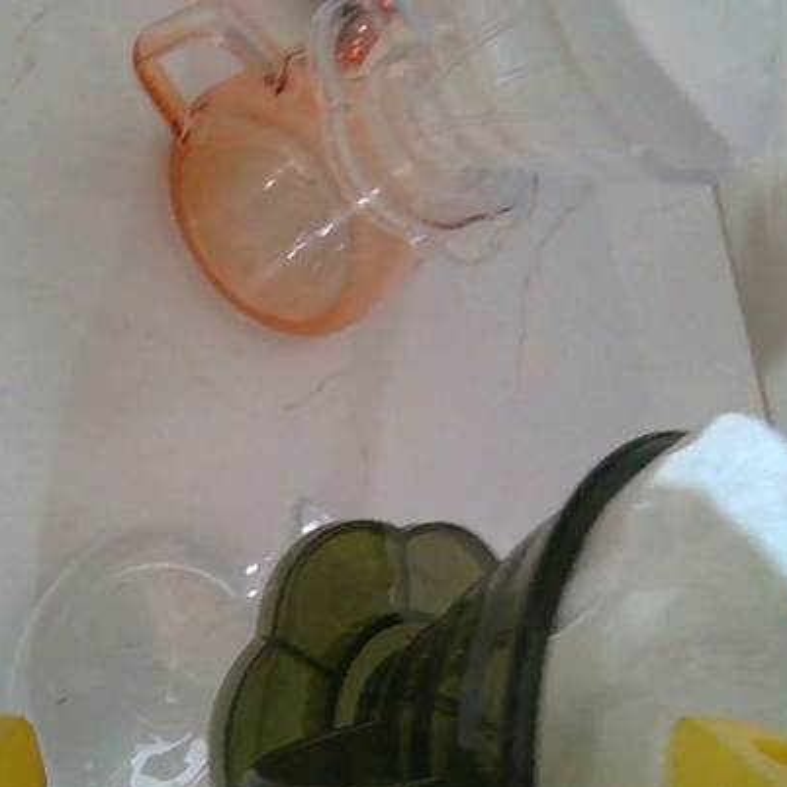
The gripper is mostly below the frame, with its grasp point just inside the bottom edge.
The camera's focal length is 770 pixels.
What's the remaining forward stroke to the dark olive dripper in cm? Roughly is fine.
7
